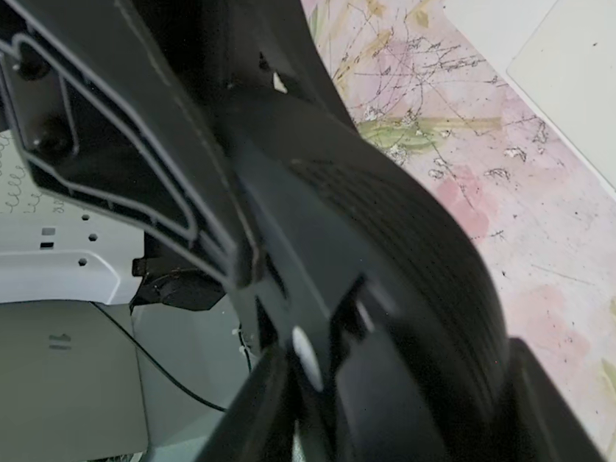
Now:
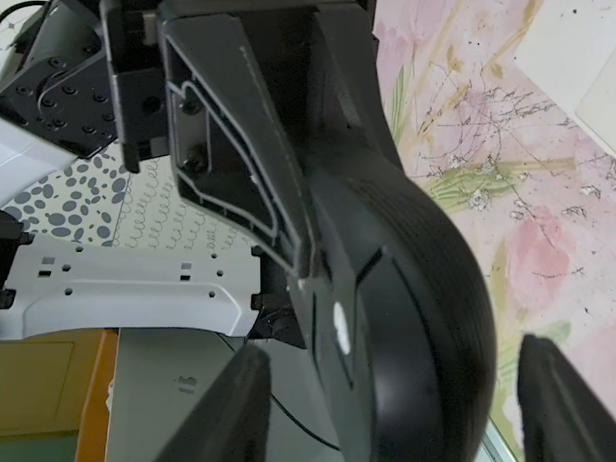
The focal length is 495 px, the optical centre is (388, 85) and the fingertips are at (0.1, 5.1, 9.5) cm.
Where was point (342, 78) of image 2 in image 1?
[259, 14]
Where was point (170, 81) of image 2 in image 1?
out of view
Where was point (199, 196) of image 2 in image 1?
[66, 186]
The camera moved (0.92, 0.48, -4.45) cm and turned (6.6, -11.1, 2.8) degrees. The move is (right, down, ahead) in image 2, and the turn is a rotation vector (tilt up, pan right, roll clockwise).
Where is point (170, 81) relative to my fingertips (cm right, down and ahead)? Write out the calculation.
Same point in image 1: out of view, so can't triangulate
Depth by eye ≈ 15.8 cm
Right of the camera = (x - centre x) * depth / focal length = (170 - 388) * 15.8 / 495 = -7.0 cm
Down from the camera = (y - centre y) * depth / focal length = (81 - 85) * 15.8 / 495 = -0.1 cm
From the fingertips = (right, down, depth) - fingertips = (-7.0, -0.1, 15.8) - (0.1, 5.1, 9.5) = (-7.1, -5.2, 6.3) cm
Between the fingers? no
